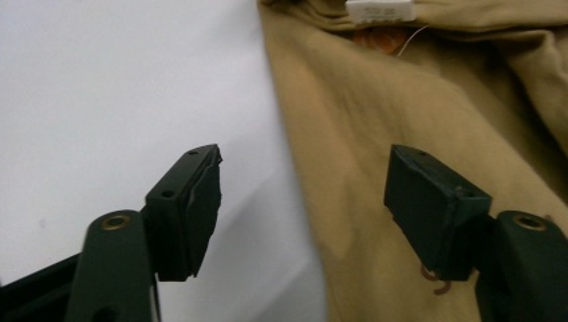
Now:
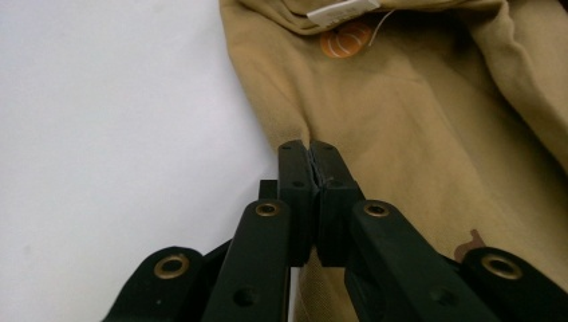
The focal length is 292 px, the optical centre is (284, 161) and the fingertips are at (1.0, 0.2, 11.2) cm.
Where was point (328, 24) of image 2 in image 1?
[360, 22]
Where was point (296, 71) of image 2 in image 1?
[326, 60]
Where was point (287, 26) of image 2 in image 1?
[317, 24]
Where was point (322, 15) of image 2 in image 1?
[360, 7]
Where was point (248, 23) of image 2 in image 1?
[279, 23]
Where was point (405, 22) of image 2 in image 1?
[438, 39]
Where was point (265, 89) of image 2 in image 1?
[292, 77]
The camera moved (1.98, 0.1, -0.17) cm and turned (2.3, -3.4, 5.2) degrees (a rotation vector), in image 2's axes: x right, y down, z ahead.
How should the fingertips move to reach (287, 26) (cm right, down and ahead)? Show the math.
In image 1: (317, 24)
Lens distortion: small
Without the rotation = (317, 24) rotated by (-2.3, 3.4, -5.2) degrees = (322, 34)
Disparity in x = 322 - 287 = 35 px
Pixels from centre = 322 - 284 = 38 px
Depth = (focal length * move right - pixels from centre * move ahead) / disparity = (292 * 1.98 - 38 * (-0.17)) / 35 = (578.16 - (-6.46)) / 35 = 584.62 / 35 = 16.7 cm
Right of the camera = (x - centre x) * depth / focal length = (287 - 284) * 16.7 / 292 = 0.2 cm
Down from the camera = (y - centre y) * depth / focal length = (26 - 161) * 16.7 / 292 = -7.7 cm
Offset = (right, down, depth) - fingertips = (0.2, -7.7, 16.7) - (1.0, 0.2, 11.2) = (-0.8, -7.9, 5.5) cm
Between the fingers? no
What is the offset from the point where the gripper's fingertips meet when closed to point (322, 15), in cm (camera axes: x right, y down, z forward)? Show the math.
In image 1: (360, 7)
Lens distortion: small
Without the rotation = (360, 7) rotated by (-2.3, 3.4, -5.2) degrees = (363, 12)
Disparity in x = 363 - 322 = 41 px
Pixels from centre = 363 - 284 = 79 px
Depth = (focal length * move right - pixels from centre * move ahead) / disparity = (292 * 1.98 - 79 * (-0.17)) / 41 = (578.16 - (-13.43)) / 41 = 591.59 / 41 = 14.4 cm
Right of the camera = (x - centre x) * depth / focal length = (322 - 284) * 14.4 / 292 = 1.9 cm
Down from the camera = (y - centre y) * depth / focal length = (15 - 161) * 14.4 / 292 = -7.2 cm
Offset = (right, down, depth) - fingertips = (1.9, -7.2, 14.4) - (1.0, 0.2, 11.2) = (0.9, -7.4, 3.2) cm
Between the fingers? no
